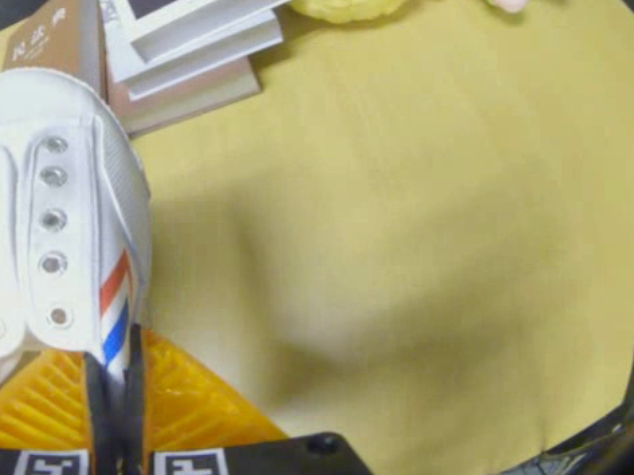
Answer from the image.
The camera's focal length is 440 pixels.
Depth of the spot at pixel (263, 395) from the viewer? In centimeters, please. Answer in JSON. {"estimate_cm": 33.7}
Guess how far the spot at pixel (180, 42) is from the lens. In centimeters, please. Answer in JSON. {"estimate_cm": 35.0}
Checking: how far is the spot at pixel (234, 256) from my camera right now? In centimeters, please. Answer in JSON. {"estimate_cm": 37.5}
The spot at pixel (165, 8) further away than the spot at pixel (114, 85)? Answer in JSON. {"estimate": false}
